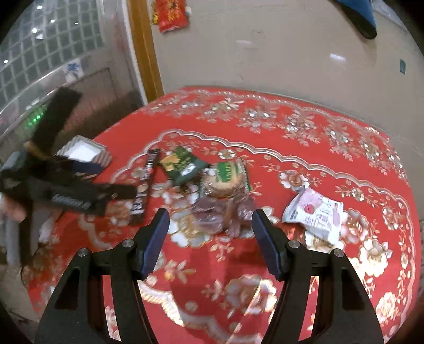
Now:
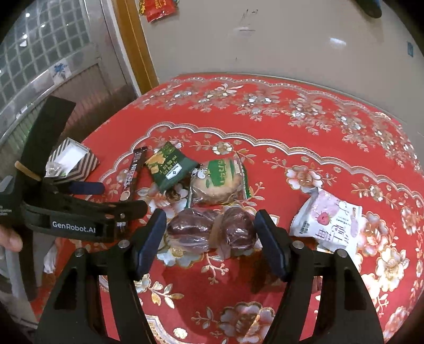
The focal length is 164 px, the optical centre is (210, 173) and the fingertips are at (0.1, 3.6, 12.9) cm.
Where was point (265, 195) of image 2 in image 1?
[262, 192]
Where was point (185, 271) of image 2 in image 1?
[196, 250]
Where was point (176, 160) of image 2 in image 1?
[190, 160]
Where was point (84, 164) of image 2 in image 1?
[98, 161]
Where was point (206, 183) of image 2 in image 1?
[216, 179]
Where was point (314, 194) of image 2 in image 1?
[302, 191]
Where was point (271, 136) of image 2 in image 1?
[268, 146]
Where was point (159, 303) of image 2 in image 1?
[173, 278]
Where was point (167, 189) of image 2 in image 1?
[180, 184]
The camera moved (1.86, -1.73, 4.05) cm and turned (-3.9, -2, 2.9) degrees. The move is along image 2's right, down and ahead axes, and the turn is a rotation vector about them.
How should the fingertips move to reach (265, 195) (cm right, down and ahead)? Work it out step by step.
Match in image 1: (262, 192)
Lens distortion: small
Corrected for the turn = (262, 192) rotated by (3.9, 2, -2.9) degrees = (269, 178)
Parallax in y = 178 - 195 = -17 px
Pixels from centre = 178 - 173 = 5 px
Depth = (focal length * move down - pixels from centre * move ahead) / parallax = (164 * (-1.73) - 5 * 4.05) / (-17) = (-283.72 - 20.25) / (-17) = -303.97 / (-17) = 17.9 cm
Right of the camera ≈ 6.4 cm
Down from the camera ≈ 2.6 cm
Offset = (right, down, depth) - fingertips = (6.4, 2.6, 17.9) - (0.1, 3.6, 12.9) = (6.3, -1.0, 5.0) cm
Between the fingers? no
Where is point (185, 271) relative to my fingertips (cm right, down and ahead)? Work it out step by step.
Match in image 1: (196, 250)
Lens distortion: too large to triangulate
Estimated depth ≈ 13.1 cm
Right of the camera ≈ -2.3 cm
Down from the camera ≈ 9.2 cm
Offset = (right, down, depth) - fingertips = (-2.3, 9.2, 13.1) - (0.1, 3.6, 12.9) = (-2.4, 5.6, 0.2) cm
Between the fingers? no
